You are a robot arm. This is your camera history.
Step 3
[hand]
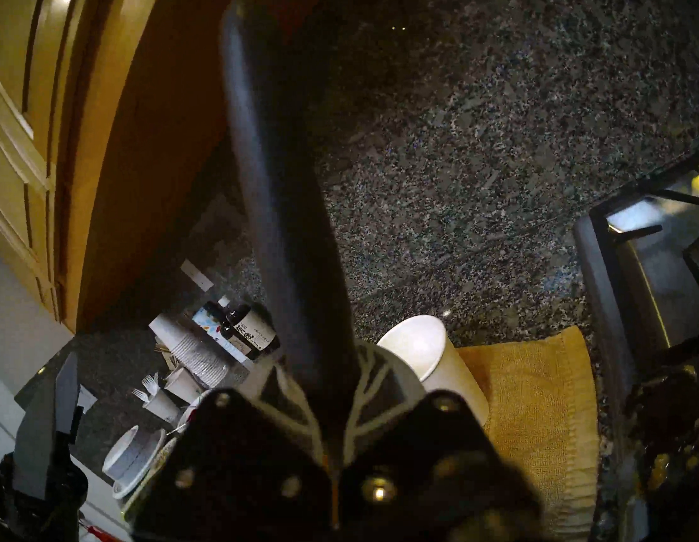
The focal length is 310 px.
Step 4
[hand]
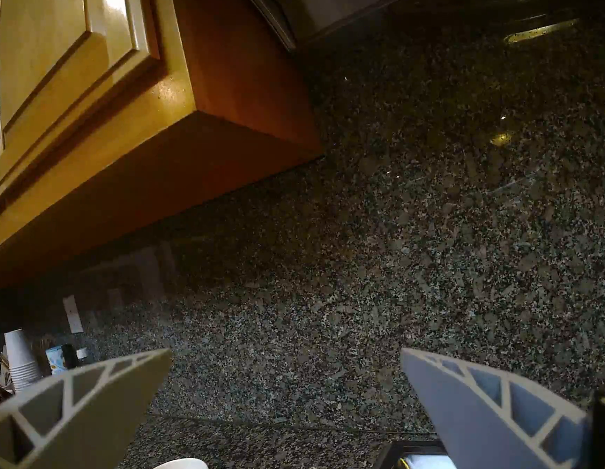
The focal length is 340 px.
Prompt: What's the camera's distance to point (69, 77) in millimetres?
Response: The depth is 338 millimetres.

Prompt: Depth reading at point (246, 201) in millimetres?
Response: Roughly 604 millimetres from the viewpoint.

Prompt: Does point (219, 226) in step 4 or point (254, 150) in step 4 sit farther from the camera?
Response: My answer is point (219, 226) in step 4.

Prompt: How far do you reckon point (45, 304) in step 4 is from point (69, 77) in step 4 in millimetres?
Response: Roughly 973 millimetres.

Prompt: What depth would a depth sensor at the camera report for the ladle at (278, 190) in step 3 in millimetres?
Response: It's roughly 74 millimetres from the lens.

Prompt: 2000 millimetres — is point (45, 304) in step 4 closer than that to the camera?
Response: Yes

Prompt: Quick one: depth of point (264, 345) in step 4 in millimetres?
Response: Point (264, 345) in step 4 sits about 609 millimetres away.

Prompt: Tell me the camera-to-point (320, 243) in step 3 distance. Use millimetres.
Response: That's 80 millimetres.

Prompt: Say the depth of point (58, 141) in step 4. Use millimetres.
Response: Depth: 369 millimetres.

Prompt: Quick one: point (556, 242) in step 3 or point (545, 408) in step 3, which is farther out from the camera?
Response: Point (556, 242) in step 3 is more distant.

